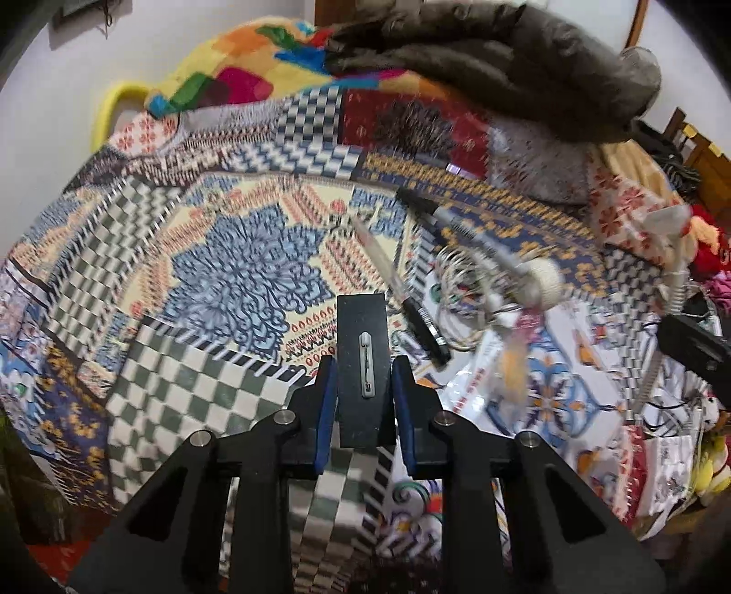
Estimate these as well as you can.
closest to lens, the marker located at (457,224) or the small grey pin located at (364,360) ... small grey pin
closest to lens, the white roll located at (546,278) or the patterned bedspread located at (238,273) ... white roll
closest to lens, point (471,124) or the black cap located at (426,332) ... black cap located at (426,332)
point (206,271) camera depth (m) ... 0.186
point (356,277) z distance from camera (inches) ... 7.5
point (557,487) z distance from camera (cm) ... 4.6
